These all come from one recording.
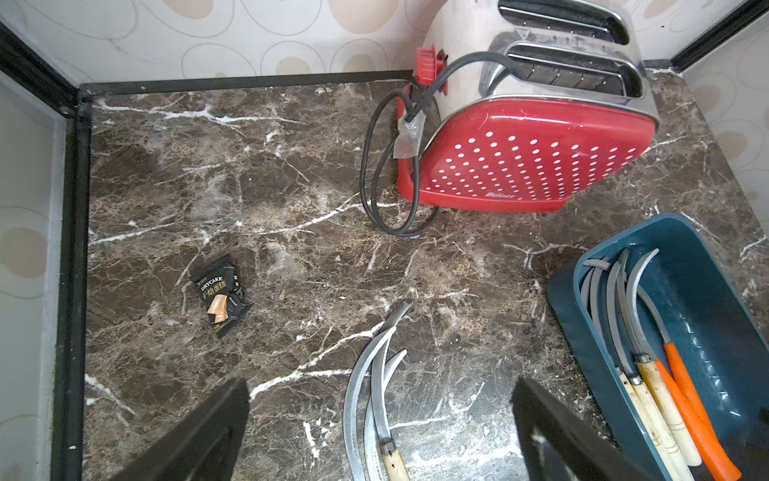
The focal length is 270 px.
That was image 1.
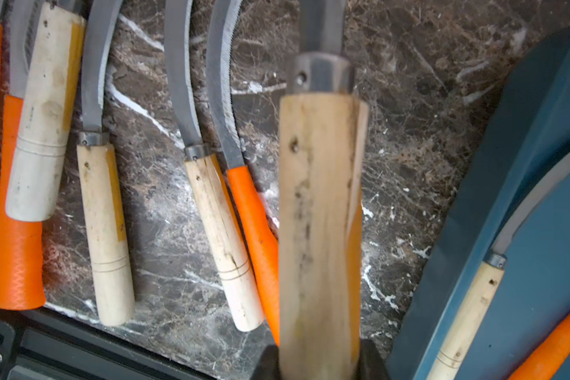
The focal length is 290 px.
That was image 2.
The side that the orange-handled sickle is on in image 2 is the left.
